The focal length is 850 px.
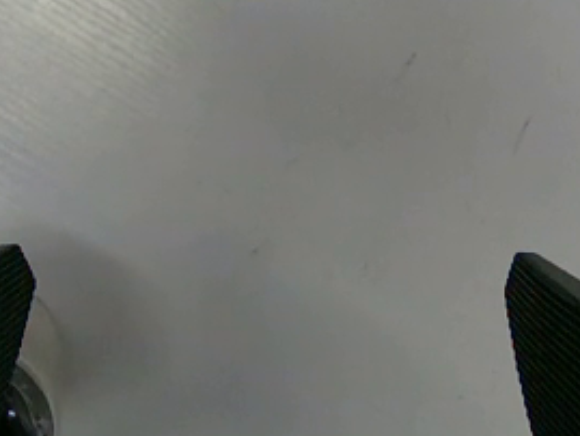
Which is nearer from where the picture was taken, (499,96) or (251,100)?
(251,100)

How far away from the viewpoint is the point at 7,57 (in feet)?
1.048

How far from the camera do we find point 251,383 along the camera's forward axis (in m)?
0.363

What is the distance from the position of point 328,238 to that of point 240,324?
0.052 meters

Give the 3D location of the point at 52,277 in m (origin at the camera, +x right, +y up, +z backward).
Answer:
(-0.094, -0.023, -0.336)

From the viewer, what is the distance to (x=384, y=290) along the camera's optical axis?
1.218ft

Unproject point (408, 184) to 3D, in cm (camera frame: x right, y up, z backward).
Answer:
(5.1, 1.5, -36.7)

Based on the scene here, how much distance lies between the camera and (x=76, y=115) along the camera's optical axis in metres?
0.329

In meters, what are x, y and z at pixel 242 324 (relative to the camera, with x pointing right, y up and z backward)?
(-0.020, -0.044, -0.358)

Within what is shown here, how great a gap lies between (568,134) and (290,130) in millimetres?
131

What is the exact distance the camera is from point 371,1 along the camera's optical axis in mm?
351

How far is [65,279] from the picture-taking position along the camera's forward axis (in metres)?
0.338

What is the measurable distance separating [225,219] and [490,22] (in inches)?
5.67

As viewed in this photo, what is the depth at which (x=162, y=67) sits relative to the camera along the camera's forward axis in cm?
33.4

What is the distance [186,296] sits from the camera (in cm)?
35.0

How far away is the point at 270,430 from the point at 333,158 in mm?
119

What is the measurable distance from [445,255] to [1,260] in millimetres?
265

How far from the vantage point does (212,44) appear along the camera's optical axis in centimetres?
33.7

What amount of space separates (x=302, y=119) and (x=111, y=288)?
0.341ft
